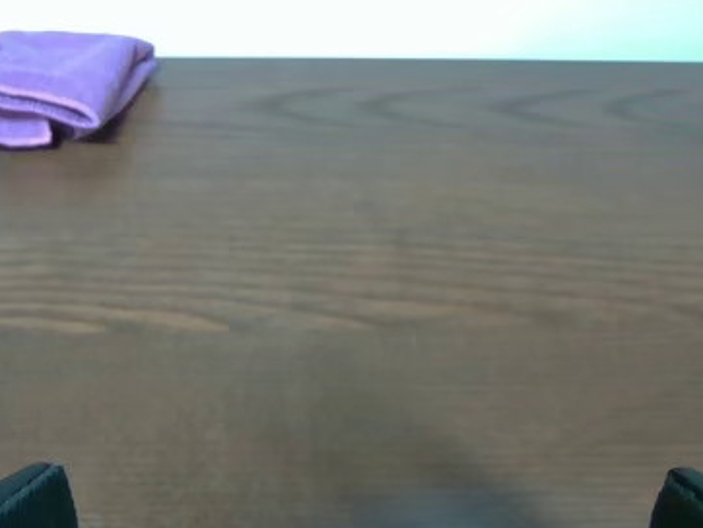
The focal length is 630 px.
What's the move from fingertips to the cloth seen at x=49, y=82, per gripper axis?
A: 8.5 inches to the right, 0.1 inches up, 15.1 inches forward B: 8.5 inches to the left, 0.1 inches up, 15.1 inches forward
B: 8.5 inches to the left, 0.1 inches up, 15.1 inches forward
